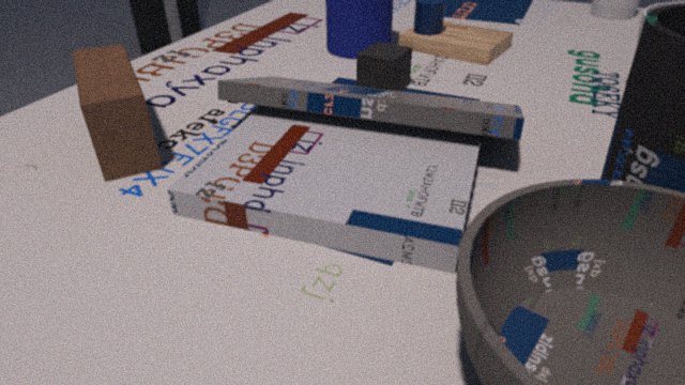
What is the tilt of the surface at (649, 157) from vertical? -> Approx. 3°
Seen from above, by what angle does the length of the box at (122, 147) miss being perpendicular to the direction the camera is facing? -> Approx. 64°
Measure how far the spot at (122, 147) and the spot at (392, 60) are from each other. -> Approx. 179 millimetres
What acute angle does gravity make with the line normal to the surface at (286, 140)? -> Approx. 0°
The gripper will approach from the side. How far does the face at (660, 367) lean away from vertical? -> Approx. 90°
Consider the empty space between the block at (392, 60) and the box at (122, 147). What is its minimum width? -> Approx. 146 millimetres
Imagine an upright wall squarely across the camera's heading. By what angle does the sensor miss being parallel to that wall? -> Approx. 34°
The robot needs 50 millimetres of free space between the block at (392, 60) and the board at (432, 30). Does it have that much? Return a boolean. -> True
